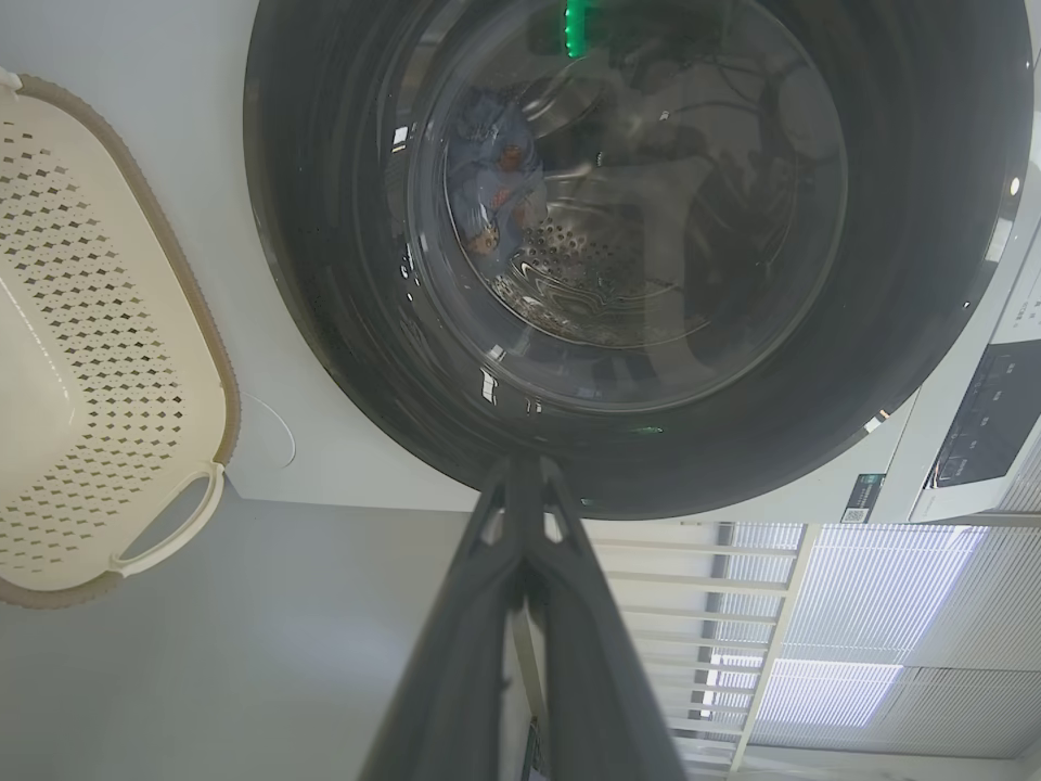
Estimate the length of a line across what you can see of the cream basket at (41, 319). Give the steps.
True span ≈ 29.9 cm
Edges: (41, 81), (41, 606)
Apparent span = 606 - 81 = 525 px
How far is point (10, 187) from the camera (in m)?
0.336
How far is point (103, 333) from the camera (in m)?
0.415
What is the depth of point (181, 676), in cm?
52.9
